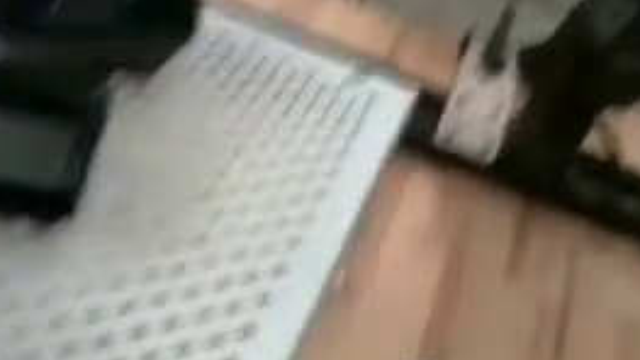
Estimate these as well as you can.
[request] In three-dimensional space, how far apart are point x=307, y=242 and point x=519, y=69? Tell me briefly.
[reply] ~0.324 m
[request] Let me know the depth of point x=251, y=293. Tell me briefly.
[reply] About 0.299 m from the camera.
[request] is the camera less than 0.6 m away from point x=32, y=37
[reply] Yep
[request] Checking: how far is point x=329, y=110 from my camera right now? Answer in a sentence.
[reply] I'd estimate 0.389 m.
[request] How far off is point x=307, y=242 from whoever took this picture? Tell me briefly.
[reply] Roughly 0.323 m.
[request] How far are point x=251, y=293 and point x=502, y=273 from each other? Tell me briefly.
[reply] Somewhere around 0.297 m.
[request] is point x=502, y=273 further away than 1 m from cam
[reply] Nope
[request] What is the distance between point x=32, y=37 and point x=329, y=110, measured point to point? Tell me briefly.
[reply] roughly 0.129 m
